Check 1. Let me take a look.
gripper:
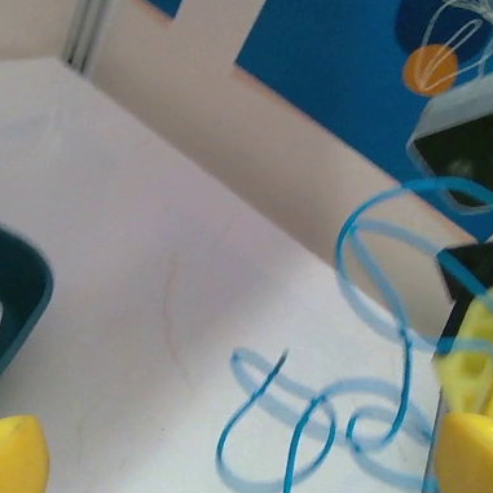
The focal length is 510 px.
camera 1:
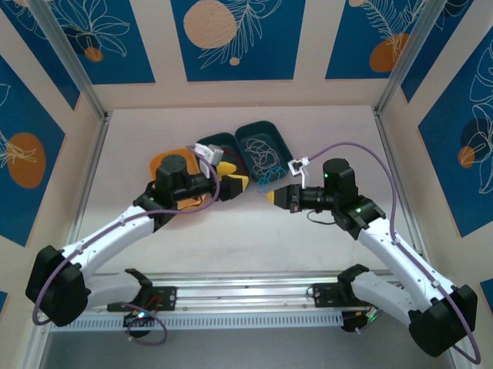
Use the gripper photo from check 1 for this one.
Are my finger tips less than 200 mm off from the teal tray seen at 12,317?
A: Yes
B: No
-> B
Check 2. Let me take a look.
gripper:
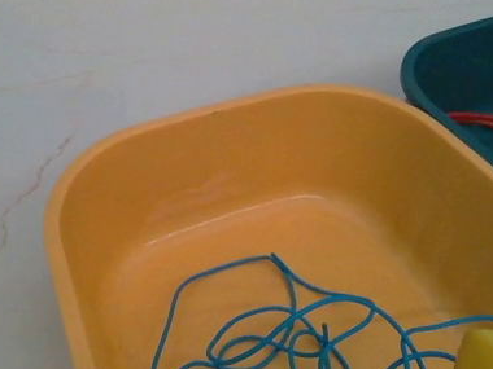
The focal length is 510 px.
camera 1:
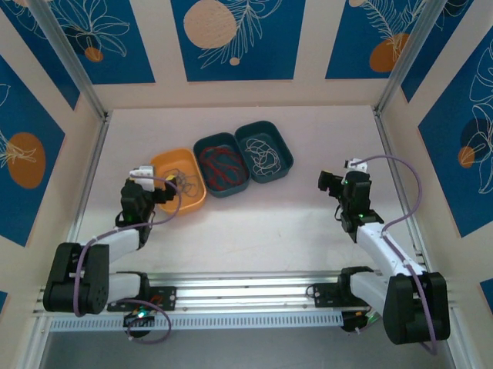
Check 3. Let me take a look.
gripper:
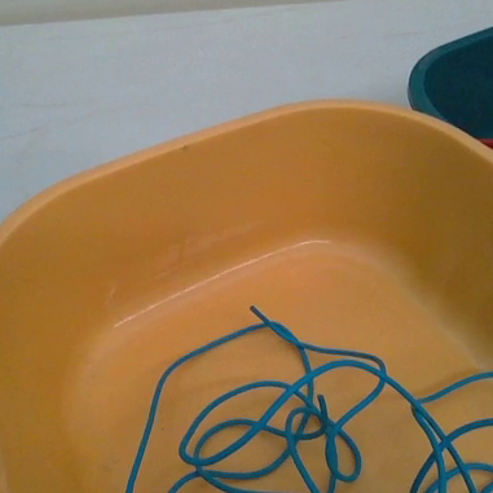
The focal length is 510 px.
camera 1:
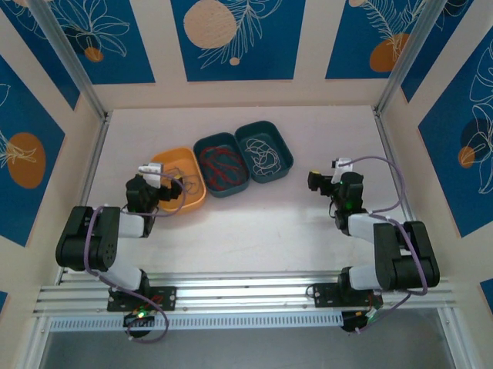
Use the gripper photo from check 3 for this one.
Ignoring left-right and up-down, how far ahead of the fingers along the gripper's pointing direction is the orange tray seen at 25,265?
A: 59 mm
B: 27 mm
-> A
